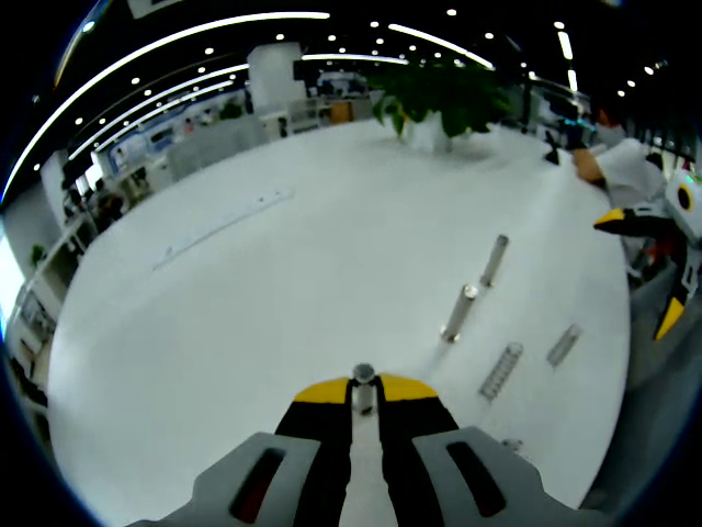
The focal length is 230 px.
Which is further off, the spot at pixel <531, 336> or the spot at pixel <206, 115>?
Answer: It's the spot at pixel <206, 115>.
How distant is the spot at pixel <280, 268> from the spot at pixel <302, 355>?
Answer: Looks like 113 mm.
Looking at this photo, is the spot at pixel <392, 243> farther from the camera than the spot at pixel <302, 355>? Reply YES or NO.
Answer: YES
depth from camera for the spot at pixel <168, 272>
Answer: Depth: 266 mm.
Give me the depth of the spot at pixel <203, 107>.
Answer: About 3511 mm from the camera.
Let me know the depth of the spot at pixel <280, 268>.
Answer: The depth is 255 mm.
How far is the spot at pixel <392, 243> located from the spot at pixel <206, 115>?
Answer: They're about 5970 mm apart.
